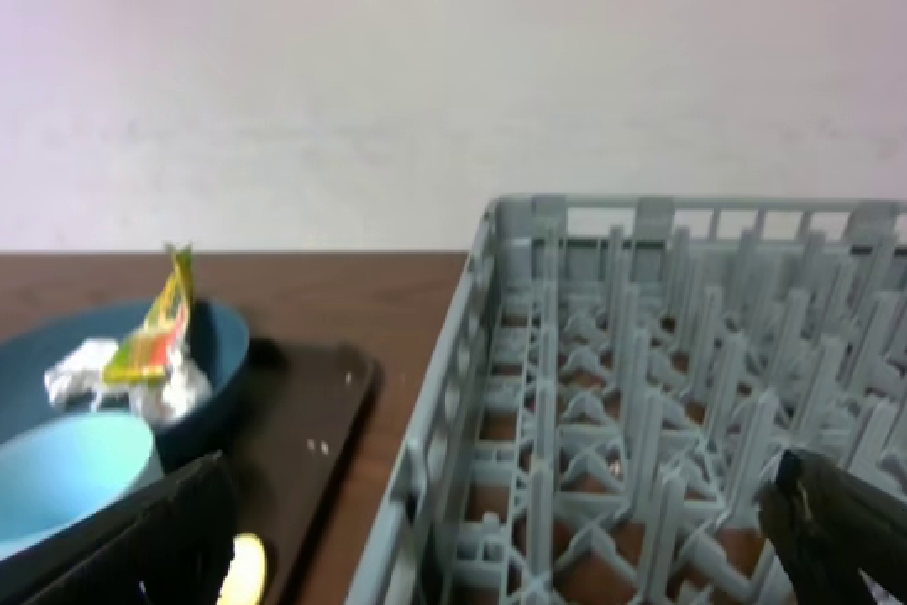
Query: The gripper should back off from the dark brown tray at [309, 380]; which way should it move sideways?
Result: Right.
Query: The dark brown tray at [309, 380] is staying where it is; to get the light blue cup there, must it go farther from the camera or closer to it?
Result: Farther.
Query: From the viewpoint of the camera, is the light blue cup to the right or left of the dark brown tray at [309, 380]?
Result: Left.
